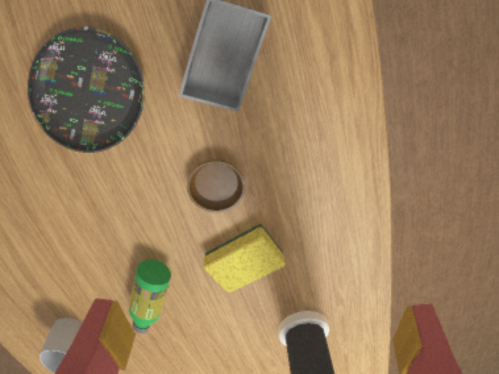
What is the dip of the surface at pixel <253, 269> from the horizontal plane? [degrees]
0°.
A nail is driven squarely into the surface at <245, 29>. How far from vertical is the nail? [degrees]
0°.
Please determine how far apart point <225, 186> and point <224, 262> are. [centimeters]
11cm.
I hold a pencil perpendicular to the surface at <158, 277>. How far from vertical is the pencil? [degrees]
89°.
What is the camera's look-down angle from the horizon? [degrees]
60°.
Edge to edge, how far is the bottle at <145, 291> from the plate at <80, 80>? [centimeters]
18cm.
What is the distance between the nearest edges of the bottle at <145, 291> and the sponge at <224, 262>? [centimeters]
5cm.
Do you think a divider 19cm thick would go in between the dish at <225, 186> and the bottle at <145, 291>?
No.
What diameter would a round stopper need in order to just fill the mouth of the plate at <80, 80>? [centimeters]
14cm.
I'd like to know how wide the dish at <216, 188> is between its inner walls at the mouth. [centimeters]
7cm.
